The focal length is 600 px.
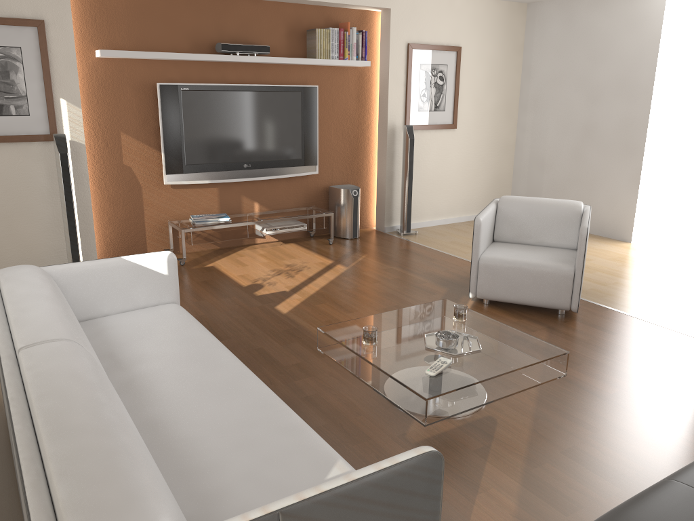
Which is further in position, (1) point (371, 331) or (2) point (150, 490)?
(1) point (371, 331)

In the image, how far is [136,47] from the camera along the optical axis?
5.10 meters

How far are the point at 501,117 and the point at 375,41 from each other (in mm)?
1890

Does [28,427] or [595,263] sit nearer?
[28,427]

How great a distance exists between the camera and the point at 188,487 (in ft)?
5.87

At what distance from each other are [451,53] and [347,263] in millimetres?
2798

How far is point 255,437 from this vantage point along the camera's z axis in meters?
2.03

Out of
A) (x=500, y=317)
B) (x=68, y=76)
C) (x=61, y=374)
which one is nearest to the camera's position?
(x=61, y=374)

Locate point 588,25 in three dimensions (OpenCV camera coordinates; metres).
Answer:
(2.57, -2.50, 6.40)

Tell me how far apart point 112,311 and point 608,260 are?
14.6 ft

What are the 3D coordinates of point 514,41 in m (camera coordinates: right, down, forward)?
(1.97, -2.56, 7.05)

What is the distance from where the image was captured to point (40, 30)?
447cm

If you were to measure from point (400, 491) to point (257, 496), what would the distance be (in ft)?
1.65

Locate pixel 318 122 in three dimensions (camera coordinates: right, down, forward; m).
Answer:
(-0.29, -1.42, 6.20)

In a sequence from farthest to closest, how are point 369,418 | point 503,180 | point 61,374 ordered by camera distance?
point 503,180, point 369,418, point 61,374

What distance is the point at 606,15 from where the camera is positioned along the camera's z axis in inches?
244

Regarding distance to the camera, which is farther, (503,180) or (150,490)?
(503,180)

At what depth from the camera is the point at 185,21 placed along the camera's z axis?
17.3 ft

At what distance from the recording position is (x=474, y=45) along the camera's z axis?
6746 mm

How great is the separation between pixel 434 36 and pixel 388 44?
59 centimetres

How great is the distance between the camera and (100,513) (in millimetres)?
1187

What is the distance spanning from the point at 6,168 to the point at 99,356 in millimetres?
2683

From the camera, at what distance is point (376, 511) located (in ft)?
4.65
